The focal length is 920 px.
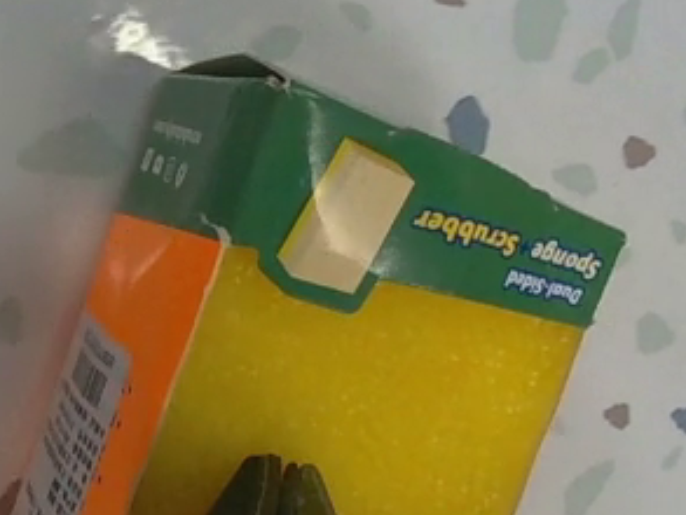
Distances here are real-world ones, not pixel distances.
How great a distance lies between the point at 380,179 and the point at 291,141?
0.015 metres

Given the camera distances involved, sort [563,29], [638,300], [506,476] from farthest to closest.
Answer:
[638,300], [563,29], [506,476]

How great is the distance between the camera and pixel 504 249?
147 mm

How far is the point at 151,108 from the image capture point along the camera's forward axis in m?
0.185

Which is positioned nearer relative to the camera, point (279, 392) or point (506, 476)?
point (279, 392)

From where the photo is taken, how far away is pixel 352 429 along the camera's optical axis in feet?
0.466

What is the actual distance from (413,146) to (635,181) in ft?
0.408

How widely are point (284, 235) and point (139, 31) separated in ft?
0.237

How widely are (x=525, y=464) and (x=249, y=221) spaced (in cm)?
6.9

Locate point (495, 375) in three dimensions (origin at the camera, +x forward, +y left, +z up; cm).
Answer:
(15.2, -2.5, -2.0)

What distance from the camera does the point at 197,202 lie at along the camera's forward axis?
0.450 ft

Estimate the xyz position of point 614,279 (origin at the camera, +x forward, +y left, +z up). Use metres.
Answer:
(0.246, -0.073, -0.006)

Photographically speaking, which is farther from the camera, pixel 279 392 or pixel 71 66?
pixel 71 66

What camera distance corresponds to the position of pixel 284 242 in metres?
0.131

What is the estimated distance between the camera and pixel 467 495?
0.155 metres

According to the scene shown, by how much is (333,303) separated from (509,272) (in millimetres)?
31

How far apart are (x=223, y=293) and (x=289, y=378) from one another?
17 mm

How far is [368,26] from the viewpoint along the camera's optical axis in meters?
0.202

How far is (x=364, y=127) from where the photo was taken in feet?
0.436

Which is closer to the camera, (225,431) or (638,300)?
(225,431)

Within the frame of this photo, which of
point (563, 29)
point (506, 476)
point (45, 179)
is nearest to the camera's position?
point (506, 476)

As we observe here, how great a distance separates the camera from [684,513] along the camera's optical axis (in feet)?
0.911

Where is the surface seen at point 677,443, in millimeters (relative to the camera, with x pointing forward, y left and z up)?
(270, -100, -56)
